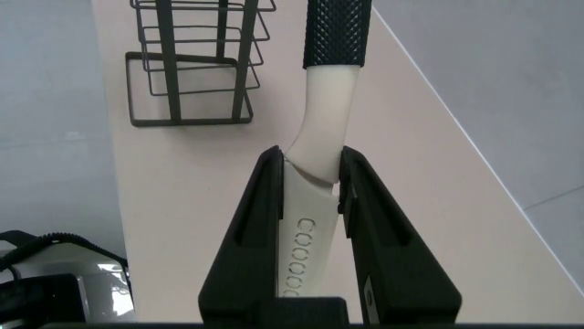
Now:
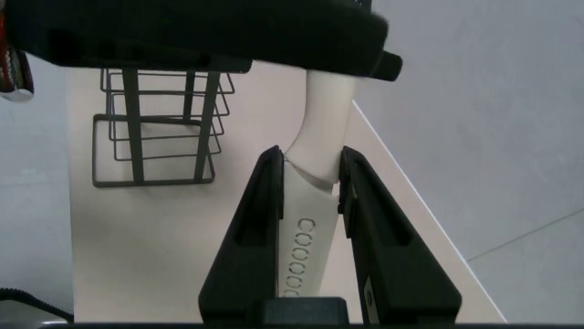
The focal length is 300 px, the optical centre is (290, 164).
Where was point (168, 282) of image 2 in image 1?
[212, 220]
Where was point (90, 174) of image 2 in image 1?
[127, 112]
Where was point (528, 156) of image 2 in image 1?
out of view
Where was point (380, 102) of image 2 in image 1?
[429, 39]
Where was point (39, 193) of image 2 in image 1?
[83, 149]
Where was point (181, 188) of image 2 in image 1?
[219, 128]
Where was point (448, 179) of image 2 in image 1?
[506, 122]
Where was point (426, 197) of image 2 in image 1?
[479, 143]
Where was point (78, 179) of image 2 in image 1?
[115, 118]
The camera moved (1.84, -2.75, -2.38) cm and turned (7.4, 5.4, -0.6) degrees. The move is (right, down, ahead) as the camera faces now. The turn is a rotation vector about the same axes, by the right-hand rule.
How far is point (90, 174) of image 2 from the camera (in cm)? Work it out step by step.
Match in image 1: (127, 112)
Lens distortion: small
Without the rotation = (127, 112) rotated by (-7.4, -5.4, 0.6) degrees = (91, 148)
Disparity in y = 148 - 174 = -26 px
Pixels from centre = 148 - 164 = -16 px
Depth = (focal length * move down - pixels from centre * move ahead) / disparity = (300 * (-2.75) - (-16) * (-2.38)) / (-26) = (-825 - 38.08) / (-26) = -863.08 / (-26) = 33.2 cm
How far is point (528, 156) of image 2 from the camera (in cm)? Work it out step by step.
Match in image 1: out of view, so can't triangulate
Depth by eye: about 43.1 cm
